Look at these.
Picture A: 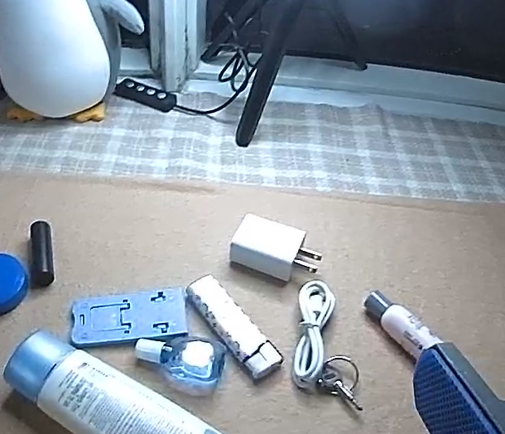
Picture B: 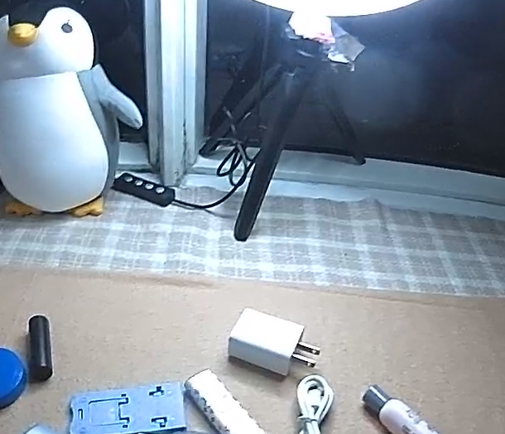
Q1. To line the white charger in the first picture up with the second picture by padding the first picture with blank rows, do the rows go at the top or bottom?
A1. top

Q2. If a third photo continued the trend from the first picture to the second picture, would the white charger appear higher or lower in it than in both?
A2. lower

